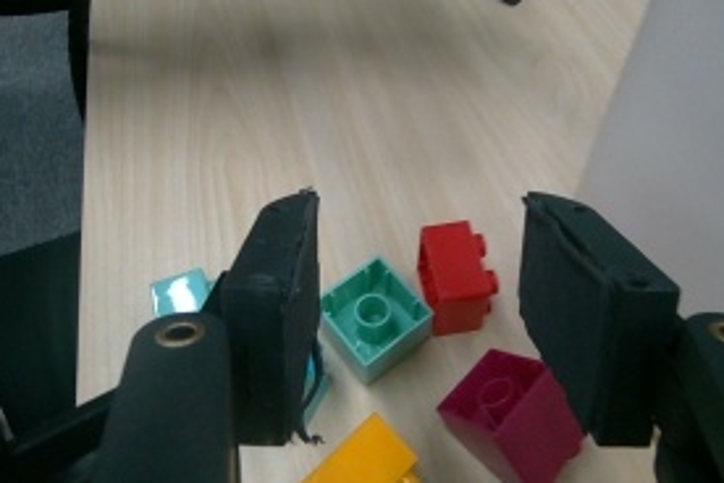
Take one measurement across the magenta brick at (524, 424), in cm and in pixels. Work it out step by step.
Physical size ~ 4.1 cm
Edges: (472, 371), (564, 464)
Size in pixels = sqrt((564 - 472)**2 + (464 - 371)**2) = 131 px
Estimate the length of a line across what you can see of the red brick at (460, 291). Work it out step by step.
Physical size ~ 4.1 cm
Edges: (444, 224), (470, 328)
Size in pixels = sqrt((470 - 444)**2 + (328 - 224)**2) = 107 px
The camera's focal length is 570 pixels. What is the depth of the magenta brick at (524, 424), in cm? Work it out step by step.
Depth = focal length * physical size / size in pixels = 570 * 4.1 / 131 = 17.8 cm
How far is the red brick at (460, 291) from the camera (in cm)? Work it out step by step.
Depth = focal length * physical size / size in pixels = 570 * 4.1 / 107 = 21.8 cm
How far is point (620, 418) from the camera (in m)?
0.075
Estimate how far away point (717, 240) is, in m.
0.137
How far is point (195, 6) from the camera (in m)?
0.353
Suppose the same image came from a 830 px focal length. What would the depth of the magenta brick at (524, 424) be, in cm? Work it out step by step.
Depth = focal length * physical size / size in pixels = 830 * 4.1 / 131 = 26.0 cm
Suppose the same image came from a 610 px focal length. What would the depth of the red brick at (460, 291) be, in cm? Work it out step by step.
Depth = focal length * physical size / size in pixels = 610 * 4.1 / 107 = 23.4 cm
